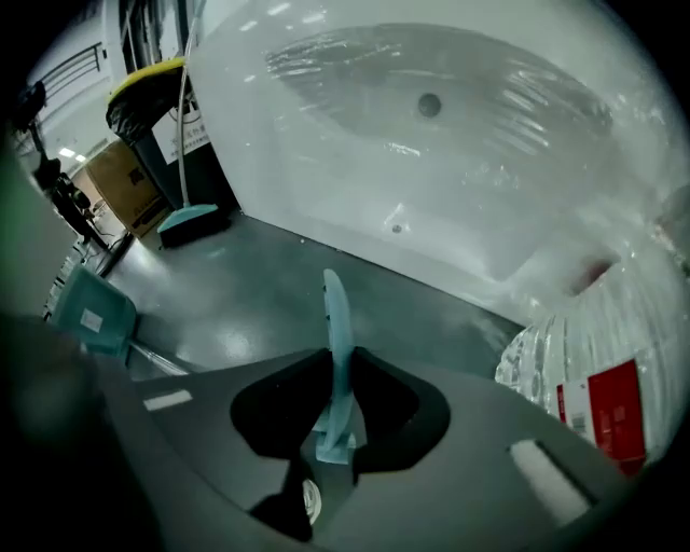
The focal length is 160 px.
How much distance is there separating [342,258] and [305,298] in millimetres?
133

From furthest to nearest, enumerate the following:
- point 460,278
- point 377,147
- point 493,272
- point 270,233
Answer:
point 270,233 → point 460,278 → point 493,272 → point 377,147

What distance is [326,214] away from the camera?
34.5 cm

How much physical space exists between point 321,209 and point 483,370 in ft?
1.541

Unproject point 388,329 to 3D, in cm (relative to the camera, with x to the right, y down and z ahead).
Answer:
(8.3, 10.5, 29.6)

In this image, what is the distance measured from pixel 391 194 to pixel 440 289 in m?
0.237

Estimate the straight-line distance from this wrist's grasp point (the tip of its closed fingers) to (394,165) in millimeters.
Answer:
244

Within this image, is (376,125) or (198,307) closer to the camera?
(376,125)

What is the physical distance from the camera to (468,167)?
156 millimetres

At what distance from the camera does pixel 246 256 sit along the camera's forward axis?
0.403m

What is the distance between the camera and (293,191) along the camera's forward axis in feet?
1.100

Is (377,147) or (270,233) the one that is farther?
(270,233)

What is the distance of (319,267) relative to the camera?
0.381 m

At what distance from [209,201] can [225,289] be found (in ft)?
1.117

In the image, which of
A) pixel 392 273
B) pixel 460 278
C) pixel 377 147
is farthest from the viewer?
pixel 392 273

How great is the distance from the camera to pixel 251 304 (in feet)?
1.056

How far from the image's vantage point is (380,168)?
0.719 feet

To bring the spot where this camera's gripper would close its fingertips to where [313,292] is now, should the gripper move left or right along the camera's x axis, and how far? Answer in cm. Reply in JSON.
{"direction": "left", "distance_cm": 6.0}

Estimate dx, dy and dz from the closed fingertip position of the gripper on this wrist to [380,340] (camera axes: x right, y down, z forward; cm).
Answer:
(7.1, 6.8, 17.7)

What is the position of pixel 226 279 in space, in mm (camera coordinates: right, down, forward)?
(-294, 15, 358)

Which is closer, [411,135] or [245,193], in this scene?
[411,135]

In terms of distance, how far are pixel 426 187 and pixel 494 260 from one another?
0.568 ft

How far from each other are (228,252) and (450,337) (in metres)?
0.587

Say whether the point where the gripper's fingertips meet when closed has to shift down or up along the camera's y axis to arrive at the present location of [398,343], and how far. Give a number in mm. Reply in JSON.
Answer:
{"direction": "down", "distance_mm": 74}

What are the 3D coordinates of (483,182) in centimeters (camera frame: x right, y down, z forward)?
(17.9, -11.8, 15.8)

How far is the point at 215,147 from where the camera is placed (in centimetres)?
31.4

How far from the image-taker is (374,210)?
284 mm
